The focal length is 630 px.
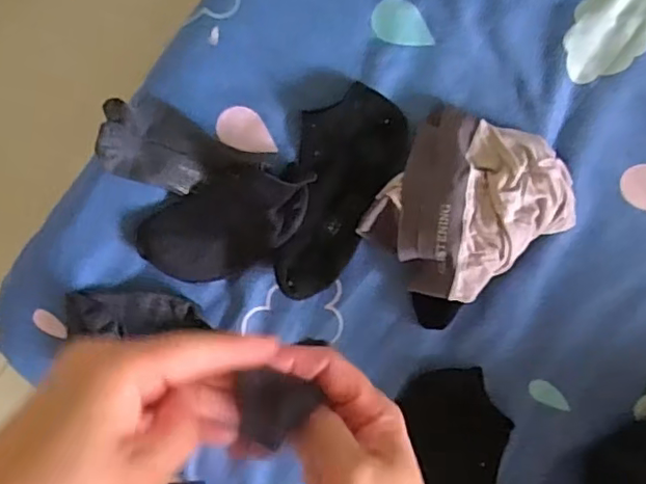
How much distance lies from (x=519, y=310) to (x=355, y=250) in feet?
0.541

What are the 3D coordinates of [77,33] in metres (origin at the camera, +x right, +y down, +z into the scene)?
(-0.623, -0.528, 1.594)

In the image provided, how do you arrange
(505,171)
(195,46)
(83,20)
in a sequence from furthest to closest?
(83,20) → (195,46) → (505,171)

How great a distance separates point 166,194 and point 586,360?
428 mm

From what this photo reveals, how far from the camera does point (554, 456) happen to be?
0.588 m

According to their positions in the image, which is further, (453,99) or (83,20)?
(83,20)

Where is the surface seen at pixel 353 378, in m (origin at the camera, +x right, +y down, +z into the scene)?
(0.016, 0.069, 0.319)

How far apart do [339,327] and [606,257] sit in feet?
0.852

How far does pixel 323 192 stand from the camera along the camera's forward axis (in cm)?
60.2

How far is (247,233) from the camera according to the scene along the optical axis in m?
0.576

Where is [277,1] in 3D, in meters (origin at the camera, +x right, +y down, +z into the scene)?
(-0.044, -0.236, 0.618)

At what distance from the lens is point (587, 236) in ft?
1.944

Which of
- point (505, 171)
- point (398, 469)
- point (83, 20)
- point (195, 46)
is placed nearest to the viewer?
point (398, 469)

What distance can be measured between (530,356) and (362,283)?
0.566 feet

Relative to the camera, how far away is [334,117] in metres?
0.592

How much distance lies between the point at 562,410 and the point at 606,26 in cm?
36.3

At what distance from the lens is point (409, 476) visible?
0.294 m

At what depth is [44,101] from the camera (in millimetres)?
1624

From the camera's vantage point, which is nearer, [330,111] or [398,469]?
[398,469]

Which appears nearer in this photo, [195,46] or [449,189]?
[449,189]

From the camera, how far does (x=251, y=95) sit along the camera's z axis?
62.2cm

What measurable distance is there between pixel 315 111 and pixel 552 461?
39.7 cm

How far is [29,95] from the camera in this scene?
1597 mm
